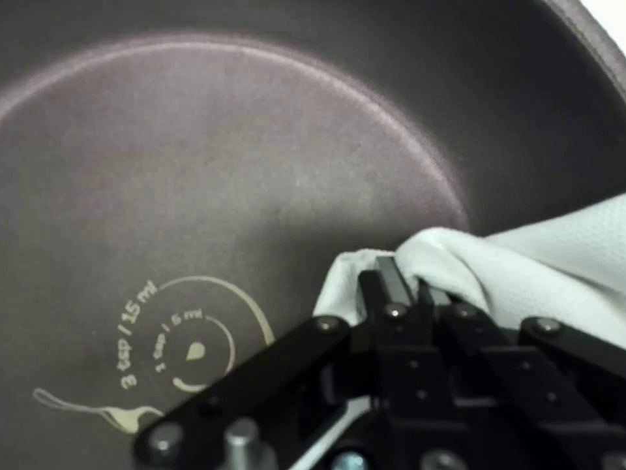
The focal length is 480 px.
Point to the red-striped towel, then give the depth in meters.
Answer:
(625, 261), 0.136 meters

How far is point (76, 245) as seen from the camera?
0.196m

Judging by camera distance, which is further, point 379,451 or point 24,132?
point 24,132

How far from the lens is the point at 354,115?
0.648ft

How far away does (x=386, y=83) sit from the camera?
0.632ft

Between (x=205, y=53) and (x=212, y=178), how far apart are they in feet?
0.169

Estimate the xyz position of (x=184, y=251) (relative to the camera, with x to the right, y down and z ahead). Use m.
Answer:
(-0.053, 0.007, 0.197)

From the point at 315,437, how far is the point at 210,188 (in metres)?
0.115

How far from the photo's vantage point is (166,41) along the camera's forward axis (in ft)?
0.642

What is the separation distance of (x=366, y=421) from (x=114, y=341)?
137 millimetres

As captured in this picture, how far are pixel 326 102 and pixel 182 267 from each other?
0.090 metres

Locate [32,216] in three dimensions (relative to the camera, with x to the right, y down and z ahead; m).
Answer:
(-0.114, -0.008, 0.194)

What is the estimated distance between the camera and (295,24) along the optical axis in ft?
0.617

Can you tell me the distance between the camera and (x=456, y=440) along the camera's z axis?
7.6cm

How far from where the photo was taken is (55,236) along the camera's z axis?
19.5cm

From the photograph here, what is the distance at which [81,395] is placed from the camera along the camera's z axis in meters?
0.194

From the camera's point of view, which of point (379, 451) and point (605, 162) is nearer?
point (379, 451)

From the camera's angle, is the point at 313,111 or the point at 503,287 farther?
the point at 313,111
